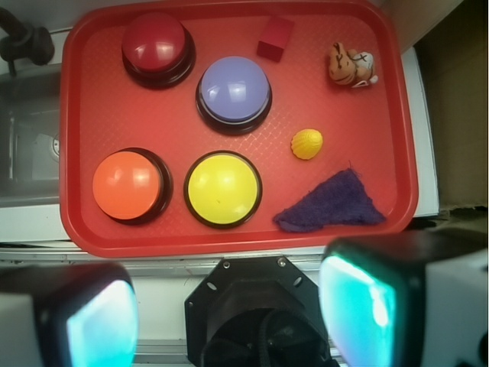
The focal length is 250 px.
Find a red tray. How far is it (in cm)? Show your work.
Location: (111, 114)
Edge pixels: (61, 132), (408, 117)
Span in the image = √((408 − 61)² + (132 − 117)²) = 347 px
Real span ≈ 43.9 cm
Depth = focal length × real span / span in the image = 250 × 43.9 / 347 = 31.6 cm
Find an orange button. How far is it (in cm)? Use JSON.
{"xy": [127, 183], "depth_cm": 27.4}
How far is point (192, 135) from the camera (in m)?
0.323
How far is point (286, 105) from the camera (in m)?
0.325
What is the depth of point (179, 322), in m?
0.311
